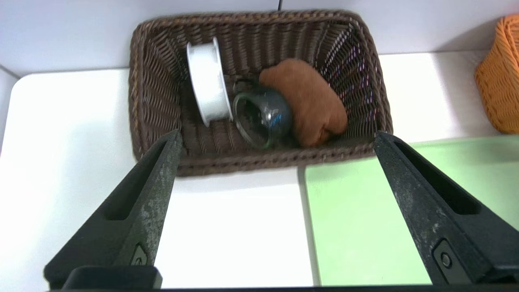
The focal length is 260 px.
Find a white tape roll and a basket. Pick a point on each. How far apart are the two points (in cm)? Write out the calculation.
White tape roll: at (204, 63), depth: about 31.1 cm
Basket: at (321, 37), depth: about 37.1 cm
Offset across the image: about 16.4 cm
Depth offset = 37.1 - 31.1 = 6.0 cm
Straight-line distance = sqrt(offset across the image^2 + depth offset^2) = sqrt(16.4^2 + 6.0^2) = 17.5 cm
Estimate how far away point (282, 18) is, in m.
0.337
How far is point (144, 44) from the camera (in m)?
0.317
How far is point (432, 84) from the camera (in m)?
0.449
